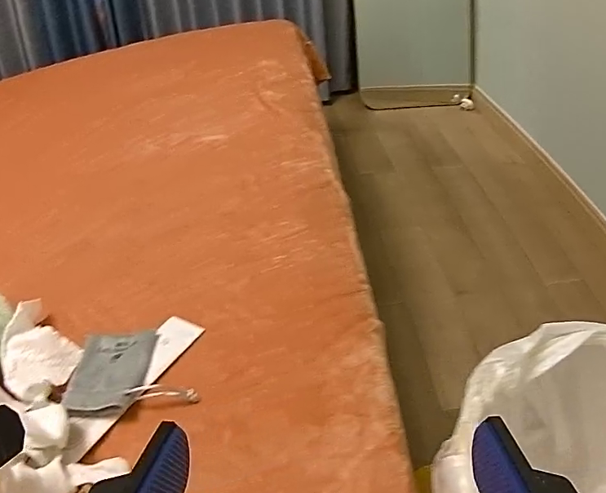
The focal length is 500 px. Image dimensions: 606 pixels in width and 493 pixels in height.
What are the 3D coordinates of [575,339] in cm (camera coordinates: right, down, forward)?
(21.5, 6.9, 35.5)

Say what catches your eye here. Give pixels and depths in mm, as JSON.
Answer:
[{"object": "wood floor strip", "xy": [458, 245], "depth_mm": 1280}, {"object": "white-lined trash bin", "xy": [604, 464], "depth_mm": 402}]

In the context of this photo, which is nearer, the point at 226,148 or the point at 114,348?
the point at 114,348

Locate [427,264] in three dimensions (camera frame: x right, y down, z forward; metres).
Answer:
(0.308, 0.041, 1.231)

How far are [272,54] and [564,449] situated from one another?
3.309ft

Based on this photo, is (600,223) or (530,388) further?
(600,223)

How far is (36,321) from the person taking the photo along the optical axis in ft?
1.498

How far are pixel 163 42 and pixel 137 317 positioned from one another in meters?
1.149

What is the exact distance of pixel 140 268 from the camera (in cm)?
53.5

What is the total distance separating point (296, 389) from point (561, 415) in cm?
23.9

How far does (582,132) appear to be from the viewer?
4.169 feet

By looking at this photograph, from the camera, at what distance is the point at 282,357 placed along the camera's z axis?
1.364 feet

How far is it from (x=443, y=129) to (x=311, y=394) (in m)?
1.642

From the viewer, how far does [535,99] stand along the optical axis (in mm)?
1518

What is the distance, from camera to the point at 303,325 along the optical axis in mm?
444

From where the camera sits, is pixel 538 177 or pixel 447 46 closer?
pixel 538 177

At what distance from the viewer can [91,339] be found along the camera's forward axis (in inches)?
17.69

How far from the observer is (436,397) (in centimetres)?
92.0
